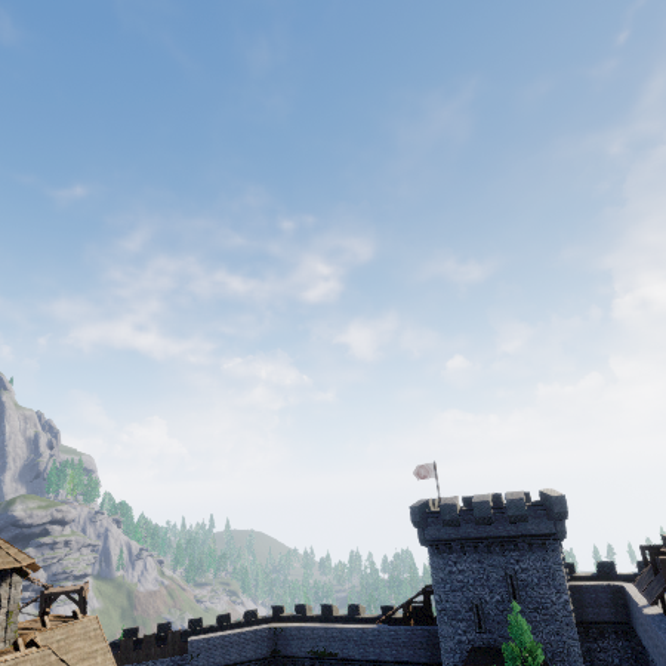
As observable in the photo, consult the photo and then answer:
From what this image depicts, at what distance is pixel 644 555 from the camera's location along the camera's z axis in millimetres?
28053

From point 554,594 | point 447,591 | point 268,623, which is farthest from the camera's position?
point 268,623

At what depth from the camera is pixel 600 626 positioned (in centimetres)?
3326

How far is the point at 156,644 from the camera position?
42.9 metres

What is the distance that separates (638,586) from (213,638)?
35.2 m

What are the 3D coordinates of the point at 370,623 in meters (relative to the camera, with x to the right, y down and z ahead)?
(3.74, 28.75, 43.80)

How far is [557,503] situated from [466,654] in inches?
527

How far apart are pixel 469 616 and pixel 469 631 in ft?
3.43

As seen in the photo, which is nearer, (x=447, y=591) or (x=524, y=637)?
(x=524, y=637)

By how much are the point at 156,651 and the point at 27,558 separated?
28519mm

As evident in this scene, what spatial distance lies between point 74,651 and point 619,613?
117 ft

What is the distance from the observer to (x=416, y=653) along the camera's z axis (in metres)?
38.0

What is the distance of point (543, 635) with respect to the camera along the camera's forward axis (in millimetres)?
32441

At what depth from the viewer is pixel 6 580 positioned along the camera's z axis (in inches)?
678

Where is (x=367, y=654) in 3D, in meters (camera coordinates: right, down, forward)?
(3.12, 28.78, 39.43)

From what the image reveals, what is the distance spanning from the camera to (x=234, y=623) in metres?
45.9

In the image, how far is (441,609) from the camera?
1401 inches

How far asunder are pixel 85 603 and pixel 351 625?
24719 mm

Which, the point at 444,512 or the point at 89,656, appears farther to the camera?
the point at 444,512

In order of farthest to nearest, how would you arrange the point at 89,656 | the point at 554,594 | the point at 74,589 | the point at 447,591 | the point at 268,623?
1. the point at 268,623
2. the point at 74,589
3. the point at 447,591
4. the point at 554,594
5. the point at 89,656

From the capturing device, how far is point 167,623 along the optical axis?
44.1 m

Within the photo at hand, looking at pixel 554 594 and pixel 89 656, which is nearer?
pixel 89 656

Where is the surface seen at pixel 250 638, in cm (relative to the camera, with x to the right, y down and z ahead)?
(-774, 2935, 4239)
